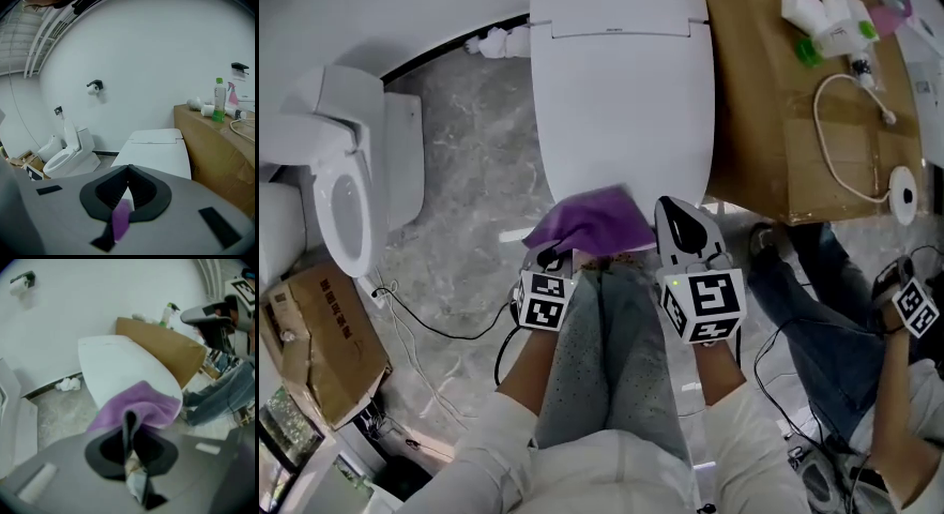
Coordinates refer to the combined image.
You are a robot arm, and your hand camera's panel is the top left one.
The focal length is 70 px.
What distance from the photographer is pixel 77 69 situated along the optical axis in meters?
0.80

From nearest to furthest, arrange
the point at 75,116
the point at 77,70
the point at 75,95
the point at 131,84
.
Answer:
the point at 131,84 < the point at 77,70 < the point at 75,95 < the point at 75,116

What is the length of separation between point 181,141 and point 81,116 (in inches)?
50.51

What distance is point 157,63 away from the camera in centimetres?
54.3

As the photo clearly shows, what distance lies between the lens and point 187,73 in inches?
19.18

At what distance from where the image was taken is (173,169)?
0.27m

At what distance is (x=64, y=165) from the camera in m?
0.61

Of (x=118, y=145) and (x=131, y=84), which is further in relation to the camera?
(x=118, y=145)

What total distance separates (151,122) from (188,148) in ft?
1.58

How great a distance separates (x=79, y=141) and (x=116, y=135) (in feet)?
1.55

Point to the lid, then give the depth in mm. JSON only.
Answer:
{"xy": [160, 149], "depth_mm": 394}

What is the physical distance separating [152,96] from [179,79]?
296 mm

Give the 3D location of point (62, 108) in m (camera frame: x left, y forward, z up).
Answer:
(1.288, 1.207, 0.374)

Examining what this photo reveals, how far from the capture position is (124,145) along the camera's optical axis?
523mm

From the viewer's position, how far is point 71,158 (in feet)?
2.25

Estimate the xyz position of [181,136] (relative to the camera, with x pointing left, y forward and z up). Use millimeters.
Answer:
(-353, 432, -57)

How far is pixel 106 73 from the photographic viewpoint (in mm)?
723

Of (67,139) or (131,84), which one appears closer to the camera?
(131,84)
